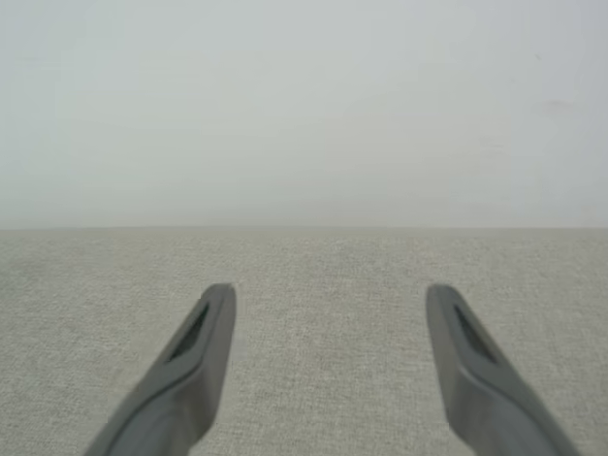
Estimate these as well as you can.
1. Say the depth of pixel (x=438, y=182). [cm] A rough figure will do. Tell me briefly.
About 61 cm from the camera.
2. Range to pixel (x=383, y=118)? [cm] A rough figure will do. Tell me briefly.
It's about 59 cm away.
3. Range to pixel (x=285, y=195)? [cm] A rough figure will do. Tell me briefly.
I'd say 67 cm.
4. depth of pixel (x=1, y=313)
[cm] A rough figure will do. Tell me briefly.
38 cm.
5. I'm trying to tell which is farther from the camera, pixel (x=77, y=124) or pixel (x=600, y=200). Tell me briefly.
Pixel (x=77, y=124) sits farther back.
